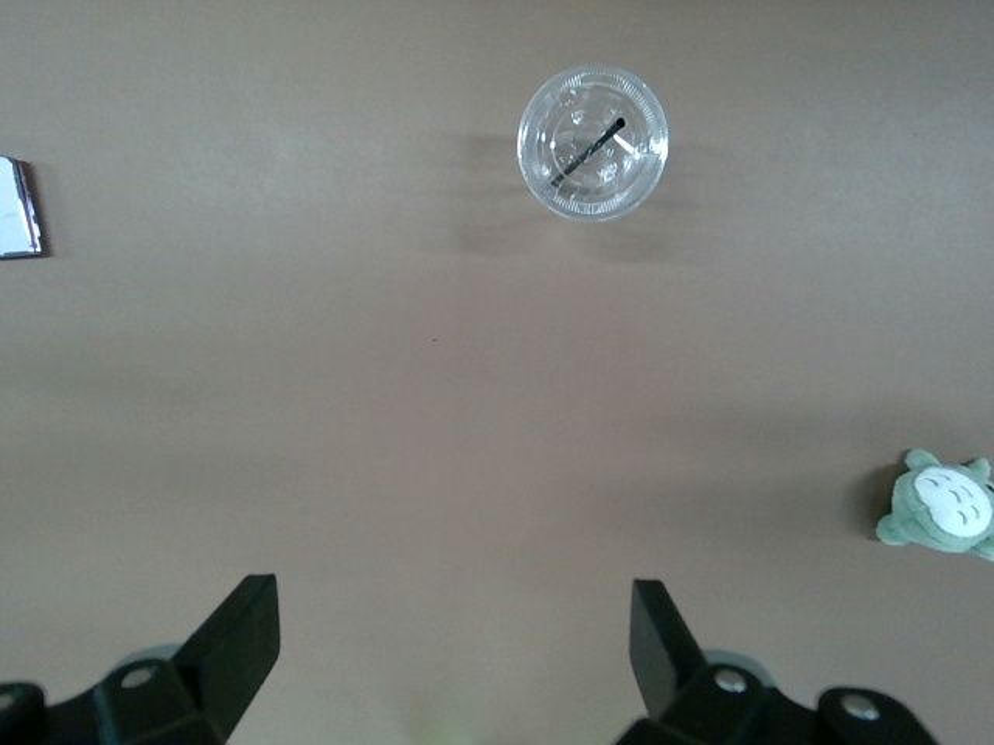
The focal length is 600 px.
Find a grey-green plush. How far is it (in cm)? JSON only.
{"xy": [940, 506], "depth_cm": 51.7}
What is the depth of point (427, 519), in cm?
60.6
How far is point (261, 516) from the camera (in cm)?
61.4
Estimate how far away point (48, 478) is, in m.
0.616
